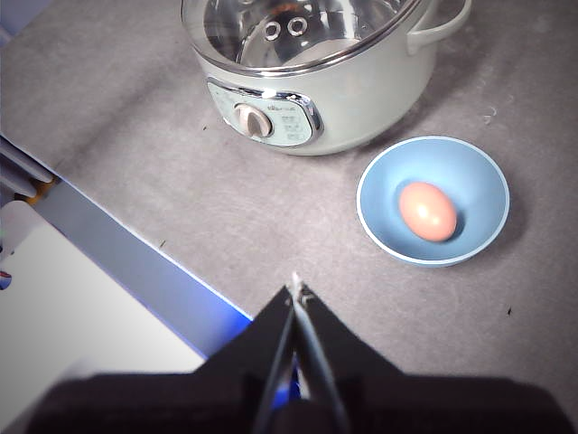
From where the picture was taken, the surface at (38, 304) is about 18.0 in away.
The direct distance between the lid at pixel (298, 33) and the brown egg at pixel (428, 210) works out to 11.2 in.
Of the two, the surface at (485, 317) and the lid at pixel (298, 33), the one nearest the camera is the surface at (485, 317).
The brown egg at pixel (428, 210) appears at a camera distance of 14.0 in.
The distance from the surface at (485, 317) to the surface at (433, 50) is 9.8 in.
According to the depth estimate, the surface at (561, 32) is 17.6 in from the camera.
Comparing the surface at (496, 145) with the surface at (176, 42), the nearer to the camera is the surface at (496, 145).
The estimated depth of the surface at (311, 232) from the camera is 16.2 in.
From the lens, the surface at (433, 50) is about 15.3 in away.
